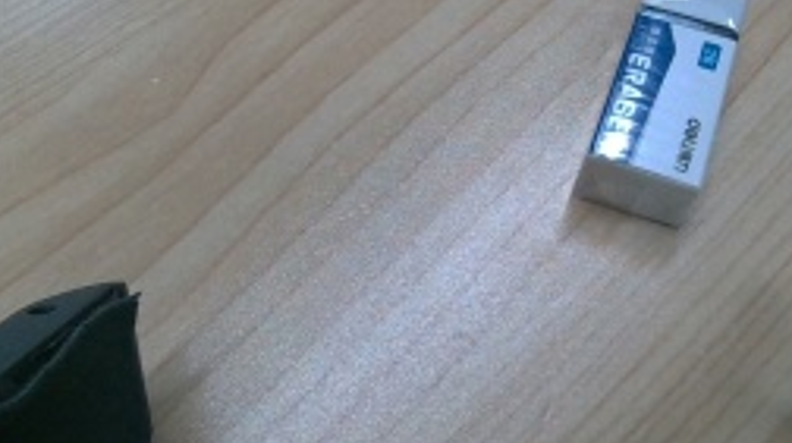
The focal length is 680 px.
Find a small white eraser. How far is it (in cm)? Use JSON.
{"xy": [658, 92], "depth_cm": 10.5}
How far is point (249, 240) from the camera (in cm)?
10.8
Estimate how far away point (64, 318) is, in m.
0.07
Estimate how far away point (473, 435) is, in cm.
9.6
